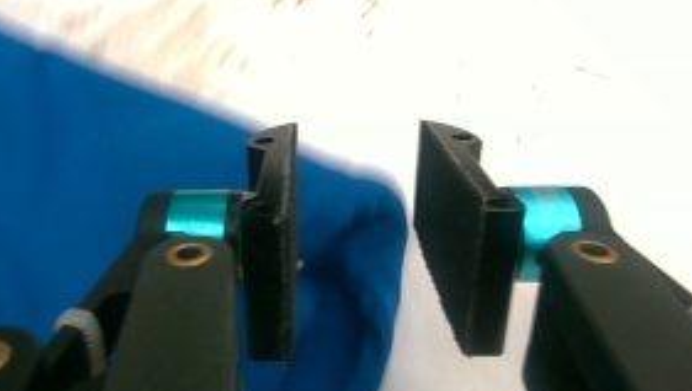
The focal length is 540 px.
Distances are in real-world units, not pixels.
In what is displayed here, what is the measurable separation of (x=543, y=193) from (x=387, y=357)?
7.5 centimetres

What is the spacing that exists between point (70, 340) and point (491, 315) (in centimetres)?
6.2

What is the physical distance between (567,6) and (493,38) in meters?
0.036

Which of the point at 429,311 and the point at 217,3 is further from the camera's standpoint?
the point at 217,3

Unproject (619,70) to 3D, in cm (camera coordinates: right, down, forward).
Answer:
(10.1, -4.7, 20.4)

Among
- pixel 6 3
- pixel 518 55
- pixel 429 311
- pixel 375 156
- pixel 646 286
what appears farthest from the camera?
pixel 6 3

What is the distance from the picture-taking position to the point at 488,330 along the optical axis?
0.294ft

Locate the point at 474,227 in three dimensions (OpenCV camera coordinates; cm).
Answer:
(2.0, 0.5, 8.5)

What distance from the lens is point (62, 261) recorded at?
0.172 metres

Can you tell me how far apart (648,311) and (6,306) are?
17.7 cm

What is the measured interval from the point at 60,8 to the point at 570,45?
24.5 centimetres

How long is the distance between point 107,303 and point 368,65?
0.551 ft

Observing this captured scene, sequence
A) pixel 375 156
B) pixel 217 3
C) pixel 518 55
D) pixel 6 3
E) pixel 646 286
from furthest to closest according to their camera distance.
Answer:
pixel 6 3 > pixel 217 3 > pixel 518 55 > pixel 375 156 > pixel 646 286

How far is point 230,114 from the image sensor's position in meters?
0.207

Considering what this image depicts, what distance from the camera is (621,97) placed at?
19.7 centimetres

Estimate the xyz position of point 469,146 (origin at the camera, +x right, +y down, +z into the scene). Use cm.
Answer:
(2.3, -0.9, 10.2)

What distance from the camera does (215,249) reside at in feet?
0.239

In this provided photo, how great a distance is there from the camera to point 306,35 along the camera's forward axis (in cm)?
23.2

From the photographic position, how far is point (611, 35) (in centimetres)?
21.5

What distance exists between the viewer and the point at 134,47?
239 mm

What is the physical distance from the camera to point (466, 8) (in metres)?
0.233
